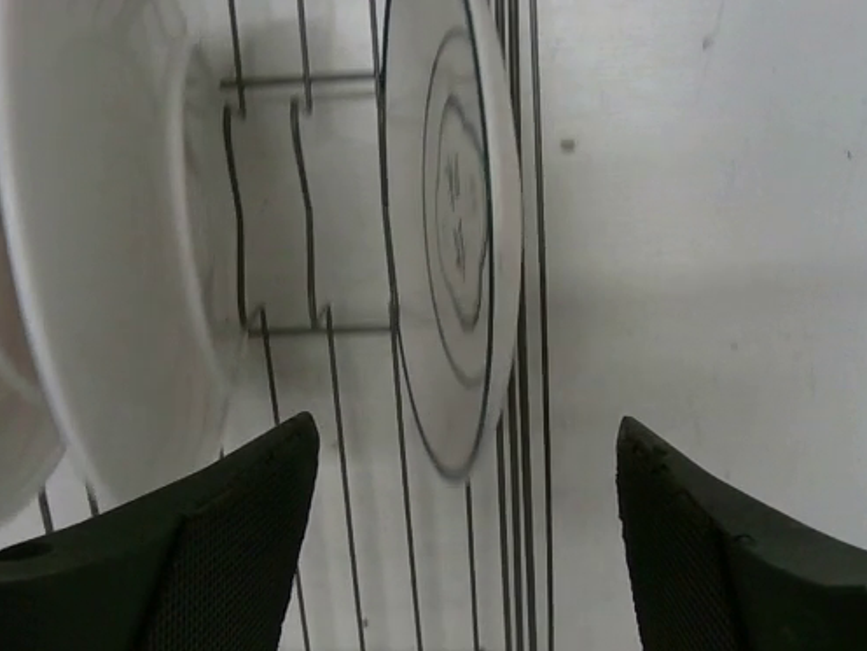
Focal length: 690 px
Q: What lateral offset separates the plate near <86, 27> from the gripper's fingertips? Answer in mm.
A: 86 mm to the left, more or less.
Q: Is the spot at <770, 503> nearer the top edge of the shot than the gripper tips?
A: No.
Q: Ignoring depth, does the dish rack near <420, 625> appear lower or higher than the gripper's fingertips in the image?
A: In the image, the dish rack near <420, 625> appears lower than the gripper's fingertips.
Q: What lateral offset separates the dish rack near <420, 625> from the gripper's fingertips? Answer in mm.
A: 34 mm to the left, more or less.
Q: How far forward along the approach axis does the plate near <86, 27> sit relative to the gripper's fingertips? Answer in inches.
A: 2.8 in or so.
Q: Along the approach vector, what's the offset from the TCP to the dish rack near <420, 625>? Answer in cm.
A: 4.1 cm or so.
